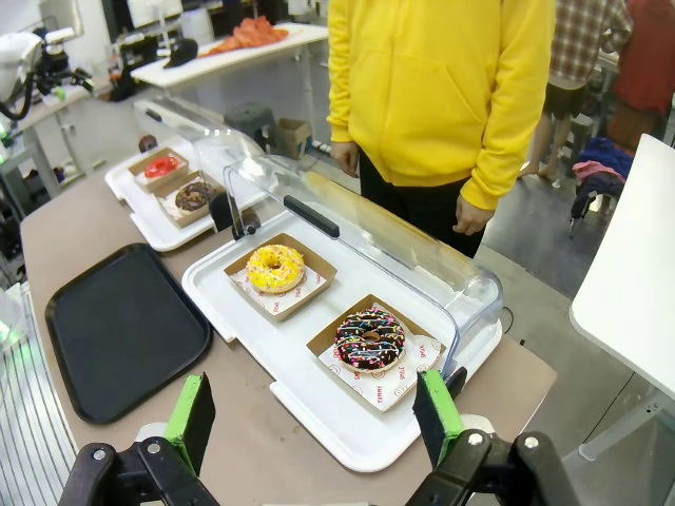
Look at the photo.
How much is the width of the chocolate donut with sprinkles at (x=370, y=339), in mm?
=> 90 mm
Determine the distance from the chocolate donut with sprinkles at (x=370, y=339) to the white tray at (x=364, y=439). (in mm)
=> 130 mm
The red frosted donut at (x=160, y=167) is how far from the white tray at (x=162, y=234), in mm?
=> 257 mm
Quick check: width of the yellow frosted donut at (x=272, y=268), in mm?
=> 93 mm
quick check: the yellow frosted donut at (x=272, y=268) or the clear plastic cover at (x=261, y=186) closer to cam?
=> The clear plastic cover
